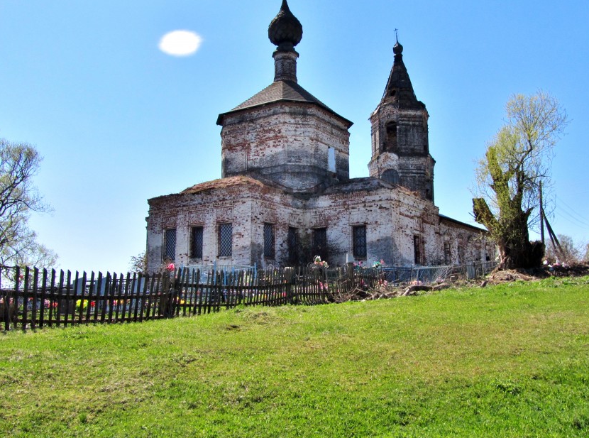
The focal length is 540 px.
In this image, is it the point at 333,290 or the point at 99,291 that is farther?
the point at 333,290

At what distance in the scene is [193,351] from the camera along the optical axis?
27.4 feet

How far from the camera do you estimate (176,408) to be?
613 cm

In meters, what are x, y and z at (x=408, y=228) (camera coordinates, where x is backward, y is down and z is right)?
(-25.13, 0.46, 5.33)

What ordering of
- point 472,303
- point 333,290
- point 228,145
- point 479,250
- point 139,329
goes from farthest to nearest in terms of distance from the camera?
1. point 479,250
2. point 228,145
3. point 333,290
4. point 472,303
5. point 139,329

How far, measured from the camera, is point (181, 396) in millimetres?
6498

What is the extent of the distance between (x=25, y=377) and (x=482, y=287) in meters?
13.2

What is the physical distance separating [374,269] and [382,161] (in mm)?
14628

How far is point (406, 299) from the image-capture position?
575 inches

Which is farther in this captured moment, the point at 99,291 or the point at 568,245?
the point at 568,245

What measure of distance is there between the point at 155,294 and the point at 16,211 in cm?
2178

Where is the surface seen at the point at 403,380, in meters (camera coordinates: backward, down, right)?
(-6.94, 2.07, 1.40)

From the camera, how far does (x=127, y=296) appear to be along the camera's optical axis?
1179 centimetres

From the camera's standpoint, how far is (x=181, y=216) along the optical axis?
81.2 feet

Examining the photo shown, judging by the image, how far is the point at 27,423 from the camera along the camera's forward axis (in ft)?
18.6

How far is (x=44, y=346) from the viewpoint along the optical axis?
28.6 ft

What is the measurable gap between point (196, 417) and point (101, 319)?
621 cm

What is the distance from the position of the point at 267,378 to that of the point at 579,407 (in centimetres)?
370

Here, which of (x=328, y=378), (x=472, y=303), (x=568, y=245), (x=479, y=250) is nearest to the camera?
(x=328, y=378)

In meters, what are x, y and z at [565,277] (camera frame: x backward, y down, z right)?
(-19.17, 2.10, 9.76)

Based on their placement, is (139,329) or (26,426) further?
(139,329)

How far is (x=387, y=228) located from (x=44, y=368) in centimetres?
1800

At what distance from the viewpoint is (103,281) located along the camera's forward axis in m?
14.0
